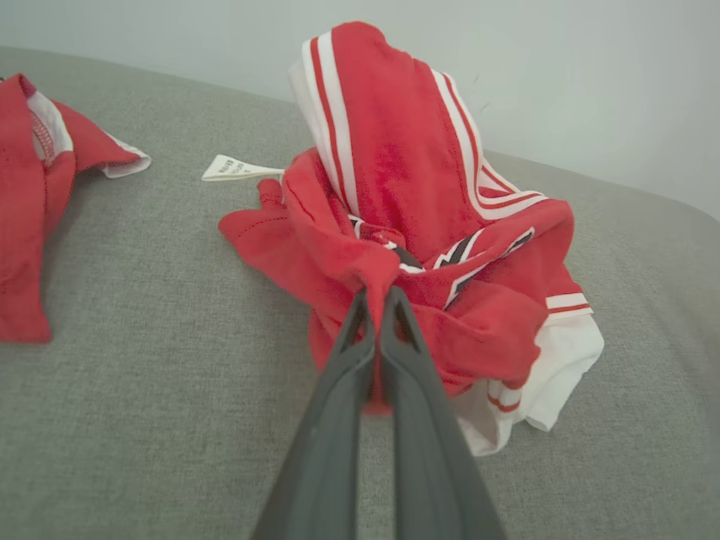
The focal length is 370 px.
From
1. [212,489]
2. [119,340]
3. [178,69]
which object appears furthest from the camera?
[178,69]

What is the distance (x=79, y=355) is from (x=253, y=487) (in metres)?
0.087

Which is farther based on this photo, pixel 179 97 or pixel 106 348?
pixel 179 97

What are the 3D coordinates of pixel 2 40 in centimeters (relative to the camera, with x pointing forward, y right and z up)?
(40.8, -42.2, 27.1)

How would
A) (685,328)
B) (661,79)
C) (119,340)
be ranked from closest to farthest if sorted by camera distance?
1. (119,340)
2. (685,328)
3. (661,79)

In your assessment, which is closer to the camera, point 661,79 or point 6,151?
point 6,151

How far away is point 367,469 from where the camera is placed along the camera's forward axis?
0.152 m

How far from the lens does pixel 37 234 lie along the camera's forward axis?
0.149 metres

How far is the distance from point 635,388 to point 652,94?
559 millimetres

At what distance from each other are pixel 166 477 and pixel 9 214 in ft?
0.396

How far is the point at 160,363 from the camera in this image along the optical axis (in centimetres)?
15.4

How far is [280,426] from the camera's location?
152 millimetres

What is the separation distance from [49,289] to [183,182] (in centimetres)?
9.3

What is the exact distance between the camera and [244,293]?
7.24 inches

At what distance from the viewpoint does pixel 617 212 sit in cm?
38.6

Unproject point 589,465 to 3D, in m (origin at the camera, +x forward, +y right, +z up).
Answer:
(0.181, 0.116, -0.100)

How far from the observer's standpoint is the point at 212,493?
0.134 meters

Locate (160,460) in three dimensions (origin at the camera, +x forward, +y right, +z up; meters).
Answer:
(0.135, -0.073, -0.070)

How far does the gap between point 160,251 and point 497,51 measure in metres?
0.501

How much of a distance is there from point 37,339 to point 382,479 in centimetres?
14.7

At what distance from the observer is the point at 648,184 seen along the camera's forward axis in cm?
67.1

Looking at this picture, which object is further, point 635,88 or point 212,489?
point 635,88

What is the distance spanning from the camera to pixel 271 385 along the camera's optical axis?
0.161 metres
